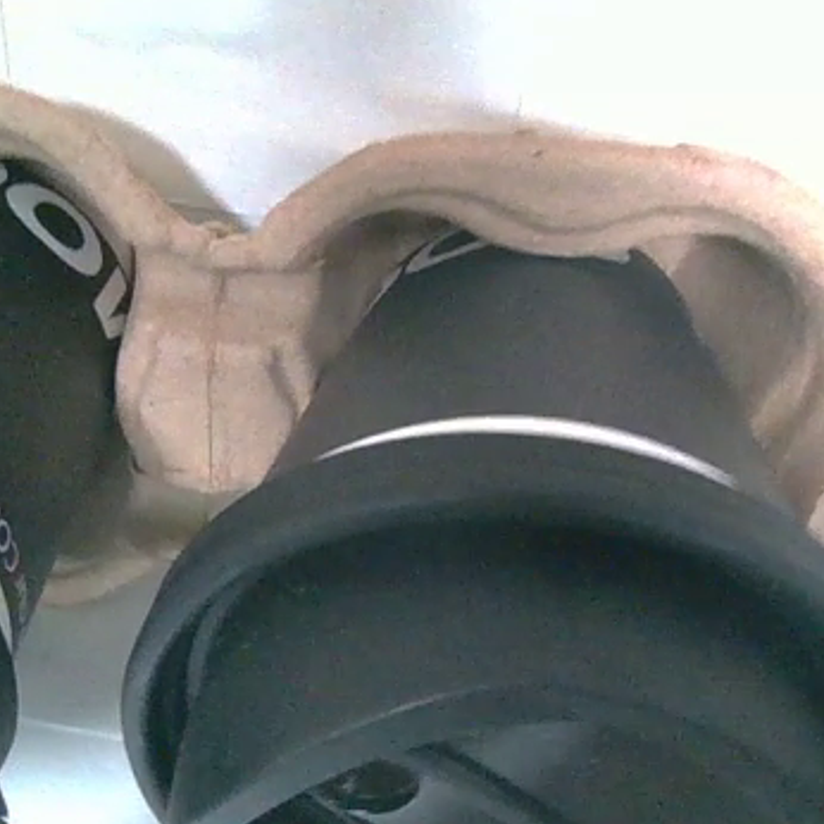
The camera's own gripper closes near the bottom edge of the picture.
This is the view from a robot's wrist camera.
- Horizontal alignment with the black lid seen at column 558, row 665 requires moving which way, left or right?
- Right
